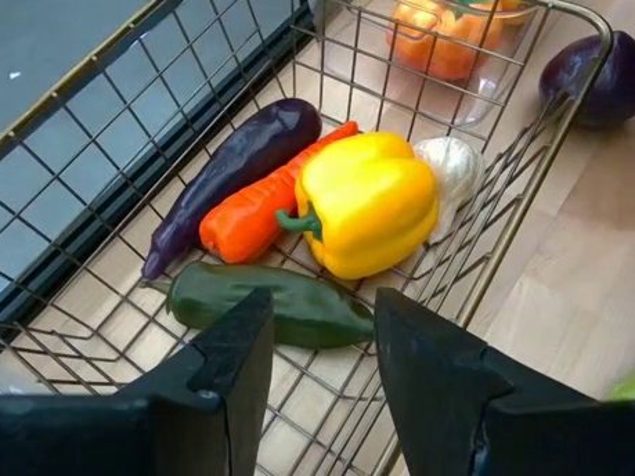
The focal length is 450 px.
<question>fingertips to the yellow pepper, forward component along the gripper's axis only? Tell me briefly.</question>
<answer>Roughly 0.131 m ahead of the tips.</answer>
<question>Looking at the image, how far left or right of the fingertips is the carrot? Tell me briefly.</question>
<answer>Best guess: 0.029 m left.</answer>
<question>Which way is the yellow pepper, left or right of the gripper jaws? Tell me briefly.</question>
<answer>It's right for the yellow pepper.</answer>
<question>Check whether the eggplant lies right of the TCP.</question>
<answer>no</answer>
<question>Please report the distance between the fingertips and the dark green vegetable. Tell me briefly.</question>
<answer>I'd put it at 0.148 m.</answer>
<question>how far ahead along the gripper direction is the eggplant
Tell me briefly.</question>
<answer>About 0.197 m along the axis.</answer>
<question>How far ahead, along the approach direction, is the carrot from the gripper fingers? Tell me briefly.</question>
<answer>0.168 m more.</answer>
